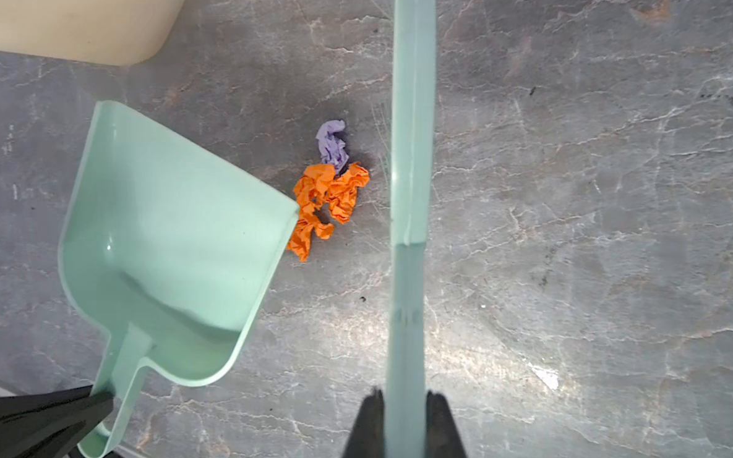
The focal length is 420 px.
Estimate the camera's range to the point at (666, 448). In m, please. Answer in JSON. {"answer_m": 0.250}
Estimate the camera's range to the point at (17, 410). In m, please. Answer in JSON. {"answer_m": 0.267}
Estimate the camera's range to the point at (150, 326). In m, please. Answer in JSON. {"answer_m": 0.297}
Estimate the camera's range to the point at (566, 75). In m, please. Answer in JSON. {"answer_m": 0.239}
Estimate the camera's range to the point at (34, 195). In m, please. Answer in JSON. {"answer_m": 0.501}
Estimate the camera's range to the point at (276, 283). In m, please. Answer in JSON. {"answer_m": 0.364}
